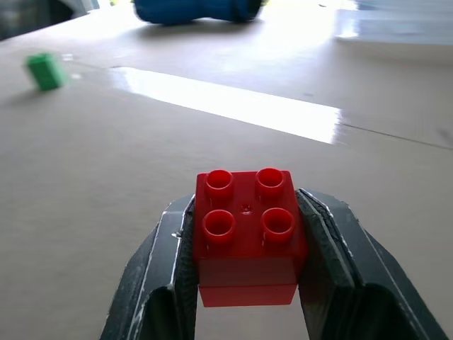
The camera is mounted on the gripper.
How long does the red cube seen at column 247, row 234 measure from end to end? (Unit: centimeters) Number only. 4.2
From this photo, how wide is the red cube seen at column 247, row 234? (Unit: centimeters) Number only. 2.9
